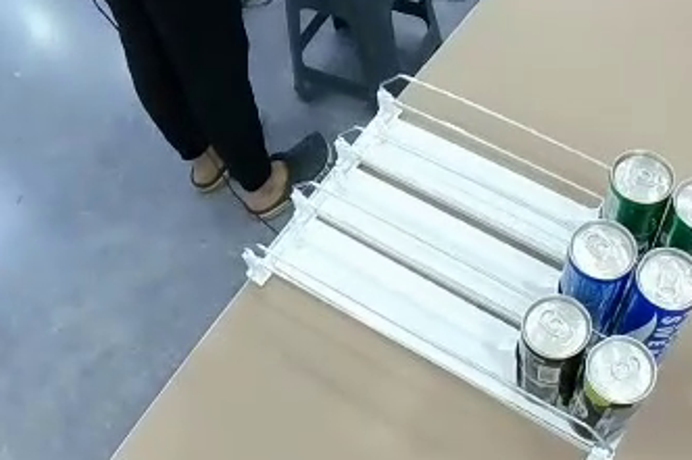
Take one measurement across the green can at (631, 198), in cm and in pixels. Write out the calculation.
Real size: about 4.8 cm
Edge pixels: (607, 192), (666, 208)
Size in the image = sqrt((666 - 607)^2 + (208 - 192)^2) = 61 px
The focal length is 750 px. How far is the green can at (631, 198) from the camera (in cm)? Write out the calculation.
Distance from the camera = focal length * real size / size in the image = 750 * 4.8 / 61 = 59.0 cm
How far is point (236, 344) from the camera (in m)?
0.697
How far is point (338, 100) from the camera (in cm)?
196.9
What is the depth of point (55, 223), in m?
1.880
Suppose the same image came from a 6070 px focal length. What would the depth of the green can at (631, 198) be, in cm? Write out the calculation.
Distance from the camera = focal length * real size / size in the image = 6070 * 4.8 / 61 = 477.6 cm
